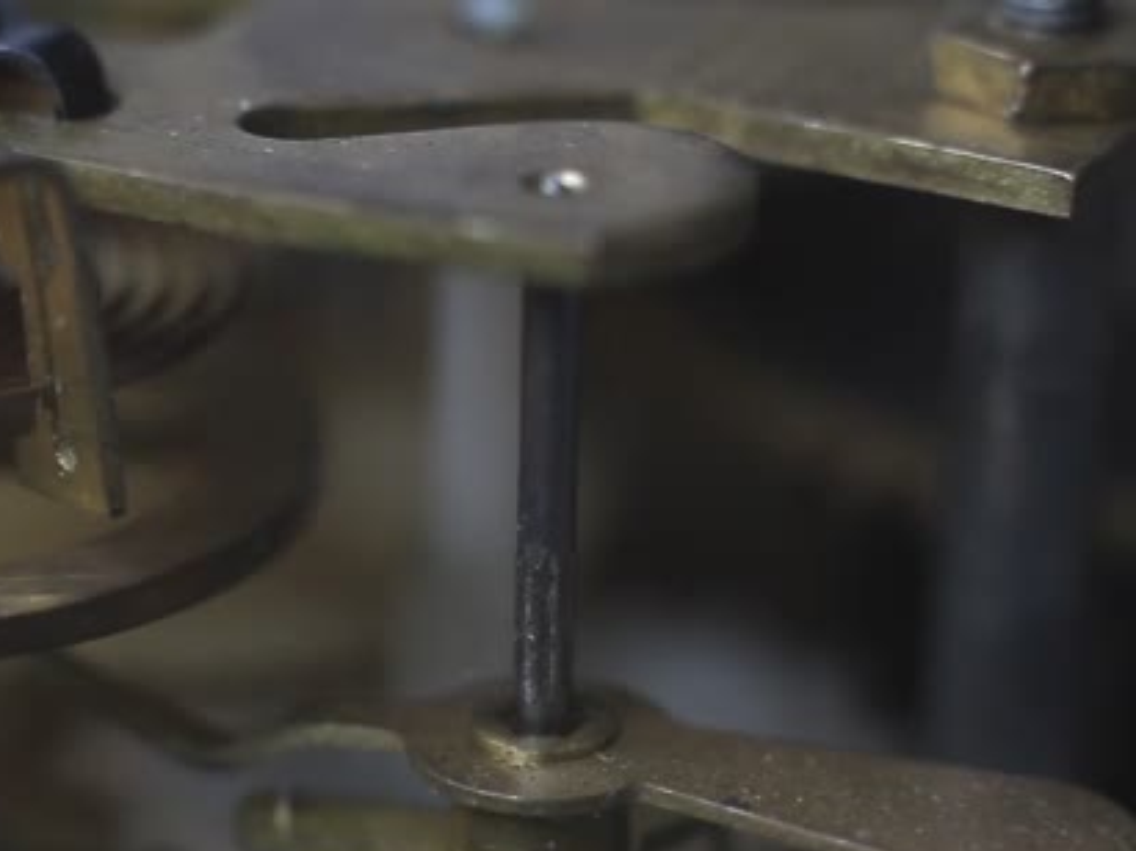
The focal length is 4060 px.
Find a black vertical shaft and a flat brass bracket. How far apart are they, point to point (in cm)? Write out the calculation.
Black vertical shaft: pixel (1018, 498), depth ≈ 10.2 cm
Flat brass bracket: pixel (59, 343), depth ≈ 8.9 cm
Difference in the image plane ≈ 2.4 cm
Depth difference = 10.2 − 8.9 = 1.3 cm
Total distance = √(difference in the image plane² + depth difference²) = √(2.4² + 1.3²) = 2.7 cm
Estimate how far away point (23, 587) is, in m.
0.09
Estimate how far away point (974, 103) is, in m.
0.10
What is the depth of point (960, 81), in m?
0.10
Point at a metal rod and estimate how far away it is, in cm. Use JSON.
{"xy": [548, 515], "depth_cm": 8.9}
